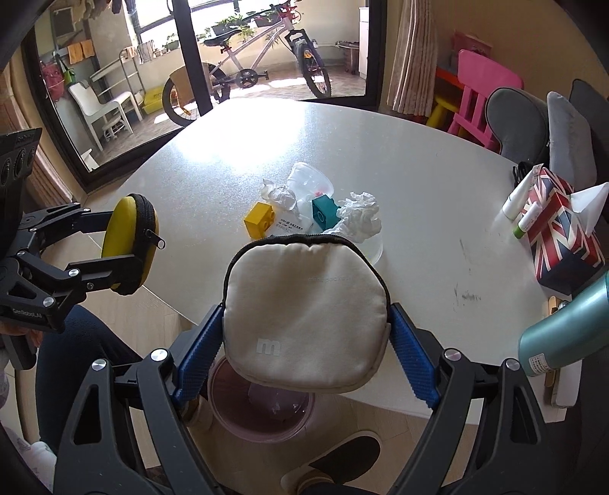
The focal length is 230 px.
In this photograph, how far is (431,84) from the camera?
3.093 feet

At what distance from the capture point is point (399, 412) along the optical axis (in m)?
0.160

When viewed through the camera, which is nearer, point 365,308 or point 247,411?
point 365,308

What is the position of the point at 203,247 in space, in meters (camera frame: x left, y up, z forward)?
(0.127, -0.001, 0.276)

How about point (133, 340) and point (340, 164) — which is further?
point (133, 340)

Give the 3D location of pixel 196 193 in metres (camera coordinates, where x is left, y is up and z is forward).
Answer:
(0.171, 0.085, 0.338)

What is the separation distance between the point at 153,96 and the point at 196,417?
10.183ft

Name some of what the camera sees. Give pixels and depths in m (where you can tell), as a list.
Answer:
- clear lid [371,247]
- pink bin [262,408]: 0.500 m
- Union Jack tissue box [563,228]
- beige zip pouch [305,312]: 0.108 m
- teal flask [563,339]

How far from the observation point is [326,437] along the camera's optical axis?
46.5 cm

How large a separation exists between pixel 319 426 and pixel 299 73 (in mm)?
2880

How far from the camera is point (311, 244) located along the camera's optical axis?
12.3 cm

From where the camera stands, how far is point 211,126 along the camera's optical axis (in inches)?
18.99

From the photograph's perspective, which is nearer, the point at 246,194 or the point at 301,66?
the point at 246,194

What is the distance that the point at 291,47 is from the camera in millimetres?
1198

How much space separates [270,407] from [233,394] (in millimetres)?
111

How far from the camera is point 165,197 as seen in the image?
34.1 centimetres

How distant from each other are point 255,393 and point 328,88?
1.933 m

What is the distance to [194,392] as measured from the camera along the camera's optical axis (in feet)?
0.224
